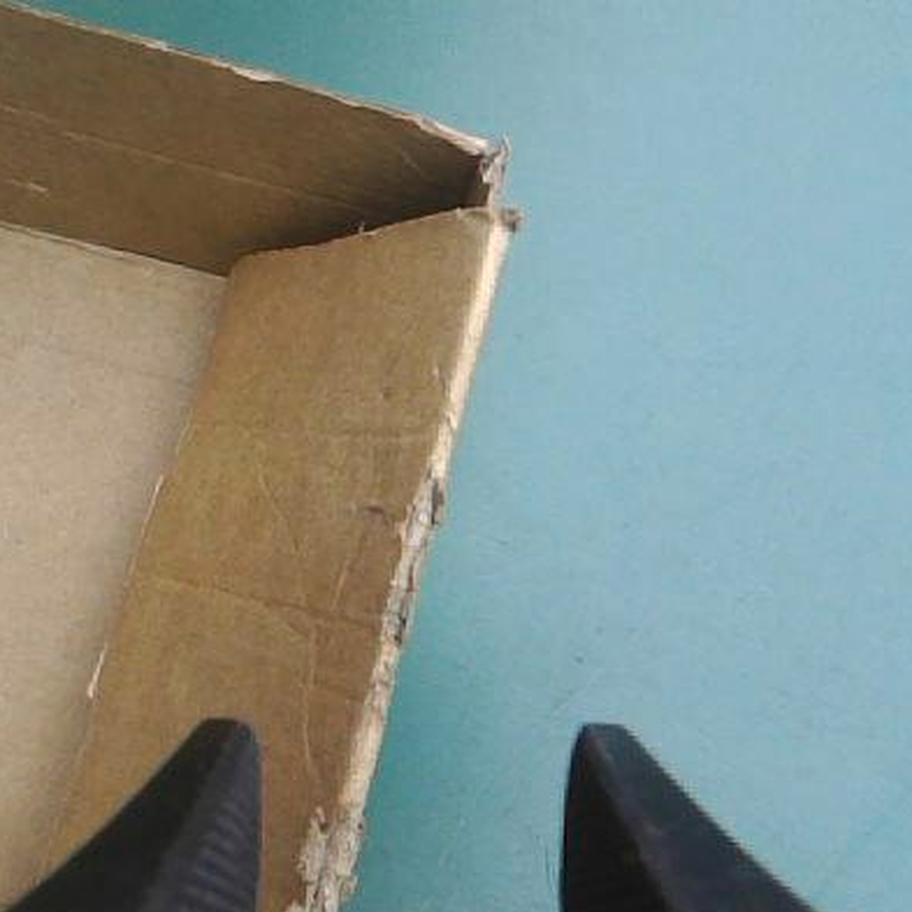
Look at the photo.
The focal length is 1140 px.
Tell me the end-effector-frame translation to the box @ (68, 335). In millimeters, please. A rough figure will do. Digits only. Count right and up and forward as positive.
[-89, 8, 195]
